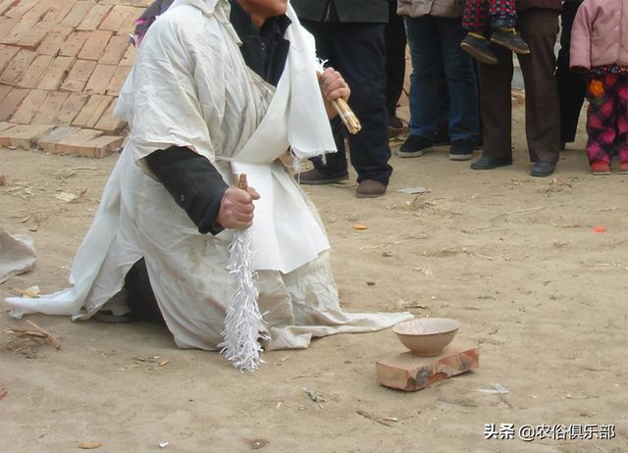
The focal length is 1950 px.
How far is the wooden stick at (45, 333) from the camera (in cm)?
697.4
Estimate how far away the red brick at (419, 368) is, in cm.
618.3
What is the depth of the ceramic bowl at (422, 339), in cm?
625.4
